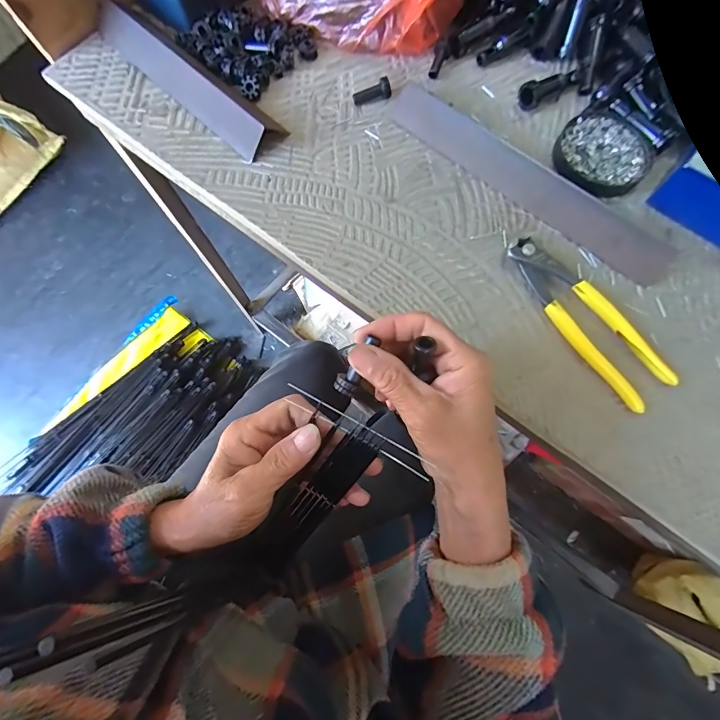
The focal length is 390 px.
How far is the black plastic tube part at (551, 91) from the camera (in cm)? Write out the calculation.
Edges: (518, 101), (577, 72)
True size parallel to the image plane ~ 6.5 cm
Size in the image = sqrt((577 - 518)**2 + (101 - 72)**2) = 66 px
Depth = focal length * true size / size in the image = 390 * 6.5 / 66 = 38.4 cm
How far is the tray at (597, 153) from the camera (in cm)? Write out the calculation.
Edges: (564, 128), (642, 180)
True size parallel to the image plane ~ 8.8 cm
Size in the image = sqrt((642 - 564)**2 + (180 - 128)**2) = 94 px
Depth = focal length * true size / size in the image = 390 * 8.8 / 94 = 36.5 cm
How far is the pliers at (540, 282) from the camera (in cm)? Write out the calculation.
Edges: (505, 250), (645, 407)
True size parallel to the image plane ~ 17.3 cm
Size in the image = sqrt((645 - 505)**2 + (407 - 250)**2) = 210 px
Depth = focal length * true size / size in the image = 390 * 17.3 / 210 = 32.1 cm
